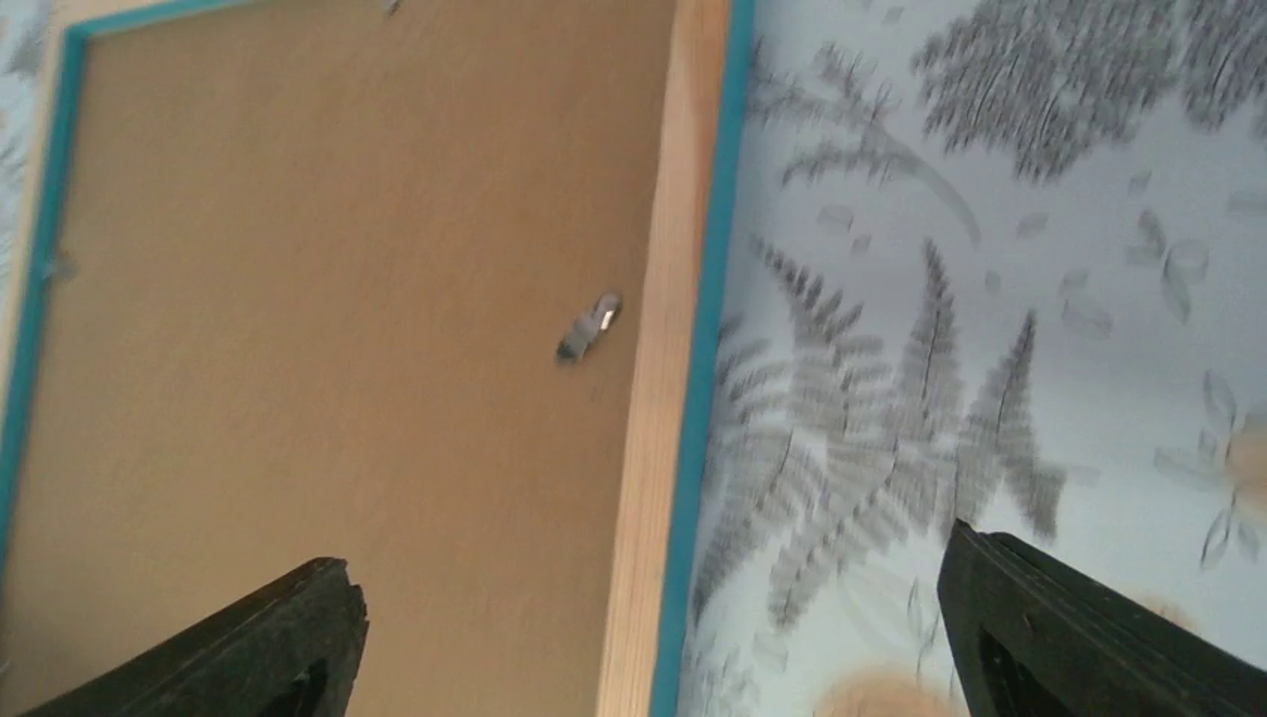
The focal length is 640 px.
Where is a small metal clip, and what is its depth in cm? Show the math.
Pixel: (595, 321)
Endpoints: (556, 360), (619, 297)
Size in pixels = sqrt((619 - 556)^2 + (360 - 297)^2) = 89 px
Real size ≈ 2.7 cm
Depth = focal length * real size / size in pixels = 640 * 2.7 / 89 = 19.4 cm
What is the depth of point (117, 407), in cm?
28.6
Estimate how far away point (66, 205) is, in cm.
31.9
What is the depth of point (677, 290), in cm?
16.8
